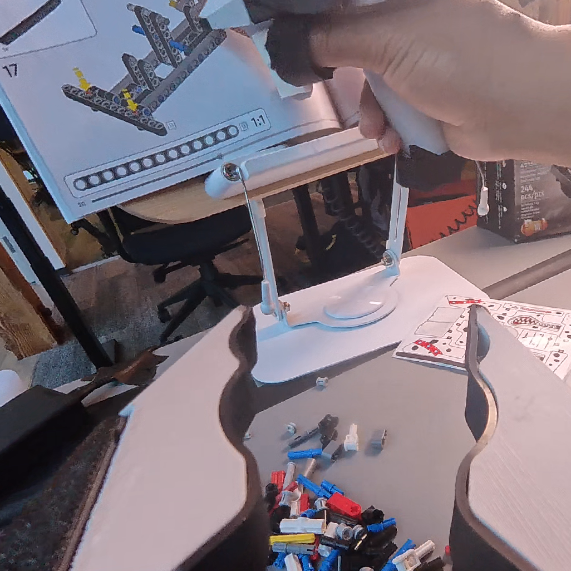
By my estimate, the surface at (57, 236) is 3842mm from the camera.
The distance between the camera and the surface at (541, 114) comes out to 194mm.
The depth of the surface at (323, 342) is 405mm.
By my estimate, the surface at (220, 56) is 324mm from the camera.
Between the surface at (346, 255) and the surface at (406, 444), the one closer to the camera is the surface at (406, 444).
Along the camera's viewing axis, the surface at (87, 388) is 432mm out.
